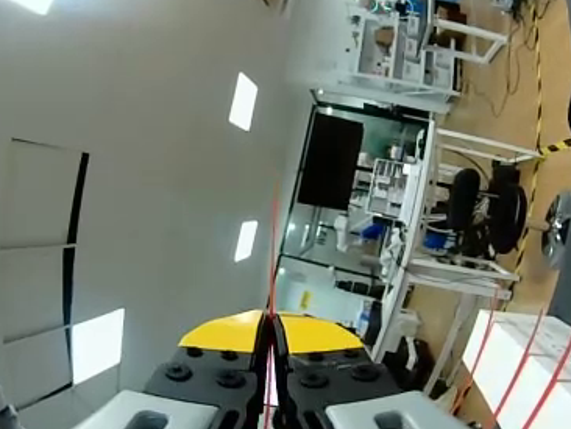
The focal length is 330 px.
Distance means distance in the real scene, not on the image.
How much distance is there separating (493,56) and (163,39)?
2.91 m

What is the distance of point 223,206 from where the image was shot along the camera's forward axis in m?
3.91

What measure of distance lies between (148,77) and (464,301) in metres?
2.81

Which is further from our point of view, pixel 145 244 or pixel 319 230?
pixel 319 230

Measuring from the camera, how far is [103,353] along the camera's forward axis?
226.2 cm

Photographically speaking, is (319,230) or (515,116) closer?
(515,116)

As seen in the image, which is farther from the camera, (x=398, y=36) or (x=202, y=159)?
(x=398, y=36)

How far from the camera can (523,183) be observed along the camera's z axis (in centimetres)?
171.3

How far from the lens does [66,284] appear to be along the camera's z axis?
1.79 m

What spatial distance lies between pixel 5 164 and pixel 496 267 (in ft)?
9.43

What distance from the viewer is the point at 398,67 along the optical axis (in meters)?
3.94

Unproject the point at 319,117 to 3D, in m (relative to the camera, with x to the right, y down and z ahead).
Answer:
(0.224, -0.632, 2.095)

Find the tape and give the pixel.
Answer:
[272,258]

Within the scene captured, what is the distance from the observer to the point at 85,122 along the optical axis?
1.64 m

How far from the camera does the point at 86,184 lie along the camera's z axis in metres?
1.80

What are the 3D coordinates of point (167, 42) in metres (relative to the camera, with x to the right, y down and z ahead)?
(-0.892, -1.276, 2.124)

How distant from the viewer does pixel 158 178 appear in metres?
2.55

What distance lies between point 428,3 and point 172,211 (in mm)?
2906
